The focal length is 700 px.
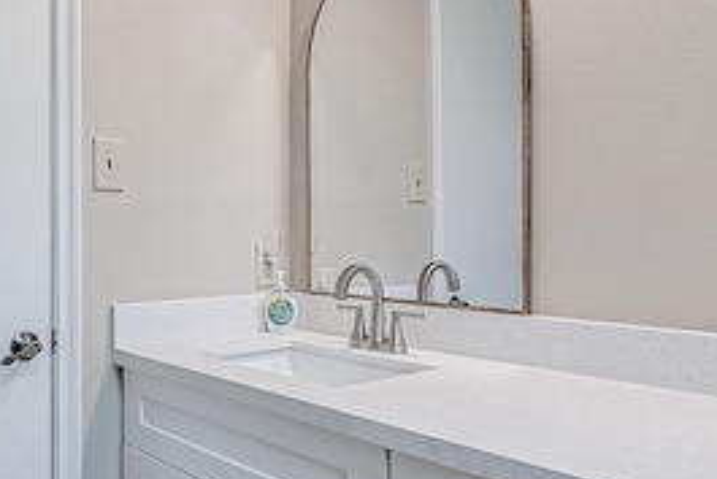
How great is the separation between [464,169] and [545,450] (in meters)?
0.86

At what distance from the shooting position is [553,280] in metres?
1.60

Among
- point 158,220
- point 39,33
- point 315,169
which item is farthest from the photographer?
point 315,169

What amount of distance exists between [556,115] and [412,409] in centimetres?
74

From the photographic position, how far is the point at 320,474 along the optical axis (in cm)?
121

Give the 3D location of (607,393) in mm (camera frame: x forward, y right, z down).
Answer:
(1381, 409, 268)

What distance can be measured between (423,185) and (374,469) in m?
0.85

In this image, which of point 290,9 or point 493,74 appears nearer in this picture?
point 493,74

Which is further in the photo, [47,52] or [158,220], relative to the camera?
[158,220]

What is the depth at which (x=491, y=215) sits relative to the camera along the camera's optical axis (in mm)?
1683

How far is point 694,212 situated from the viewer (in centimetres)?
143

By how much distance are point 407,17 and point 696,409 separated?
1.08 m

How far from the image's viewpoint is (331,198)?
1987mm

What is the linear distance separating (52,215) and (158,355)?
1.32 ft

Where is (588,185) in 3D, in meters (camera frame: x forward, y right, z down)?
(1.55, 0.43, -0.11)

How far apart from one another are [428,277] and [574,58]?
1.88 ft

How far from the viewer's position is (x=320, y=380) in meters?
1.75

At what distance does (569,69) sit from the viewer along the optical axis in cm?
157

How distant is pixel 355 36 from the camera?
1.95 m

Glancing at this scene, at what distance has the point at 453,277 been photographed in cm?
175

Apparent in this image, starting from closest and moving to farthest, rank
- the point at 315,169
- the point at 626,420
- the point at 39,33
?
the point at 626,420, the point at 39,33, the point at 315,169

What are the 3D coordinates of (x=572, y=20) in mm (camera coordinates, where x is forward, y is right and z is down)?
(1562, 406, -448)
